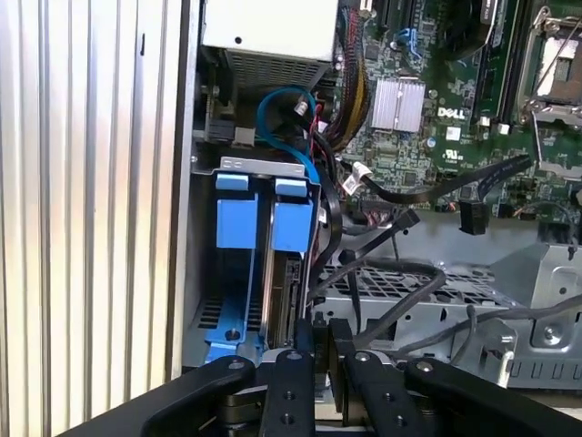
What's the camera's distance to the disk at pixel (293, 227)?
Approx. 19.5cm

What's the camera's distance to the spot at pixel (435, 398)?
Approx. 9.8cm

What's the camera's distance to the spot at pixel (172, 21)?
Approx. 31.5cm

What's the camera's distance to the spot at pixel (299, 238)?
Approx. 19.7cm

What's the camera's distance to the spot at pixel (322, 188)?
Approx. 23.7cm

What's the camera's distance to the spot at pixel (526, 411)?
Approx. 8.3cm

